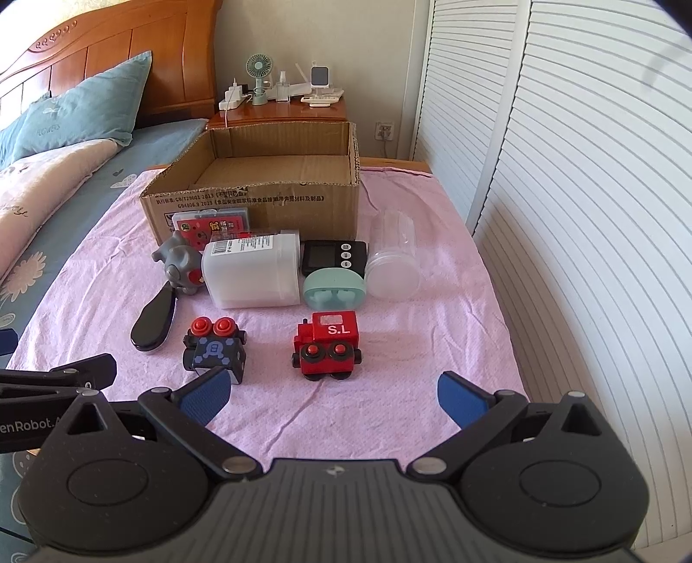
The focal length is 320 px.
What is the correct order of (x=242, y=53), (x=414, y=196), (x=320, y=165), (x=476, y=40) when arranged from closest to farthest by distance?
(x=414, y=196) < (x=320, y=165) < (x=476, y=40) < (x=242, y=53)

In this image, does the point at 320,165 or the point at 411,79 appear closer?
the point at 320,165

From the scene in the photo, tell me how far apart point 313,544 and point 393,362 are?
0.23 m

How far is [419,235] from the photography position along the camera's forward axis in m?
0.39

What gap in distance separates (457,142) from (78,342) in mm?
1039

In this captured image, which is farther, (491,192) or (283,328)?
(491,192)

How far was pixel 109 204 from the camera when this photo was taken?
0.61 metres

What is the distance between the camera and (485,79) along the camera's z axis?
2.027 feet

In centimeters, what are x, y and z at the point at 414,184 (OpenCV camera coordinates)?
(12.7, -17.8, 47.9)

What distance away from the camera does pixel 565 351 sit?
40.4cm

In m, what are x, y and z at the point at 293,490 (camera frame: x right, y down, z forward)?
(-0.007, 0.034, 0.049)

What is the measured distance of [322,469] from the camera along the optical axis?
2.20 inches

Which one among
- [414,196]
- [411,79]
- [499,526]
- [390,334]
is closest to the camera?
[499,526]

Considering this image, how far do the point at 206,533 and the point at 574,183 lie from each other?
1.787ft

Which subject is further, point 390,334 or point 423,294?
point 423,294

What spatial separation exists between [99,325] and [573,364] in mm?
629

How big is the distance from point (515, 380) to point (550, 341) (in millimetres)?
279

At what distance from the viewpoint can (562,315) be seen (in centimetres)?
41.9

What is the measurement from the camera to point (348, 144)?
19.75 inches

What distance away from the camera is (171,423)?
6.8 centimetres

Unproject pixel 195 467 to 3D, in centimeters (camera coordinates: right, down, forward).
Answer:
(-2.7, 3.4, 5.3)

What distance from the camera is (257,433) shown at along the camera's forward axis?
0.22m

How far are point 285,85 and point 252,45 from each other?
28.4 centimetres
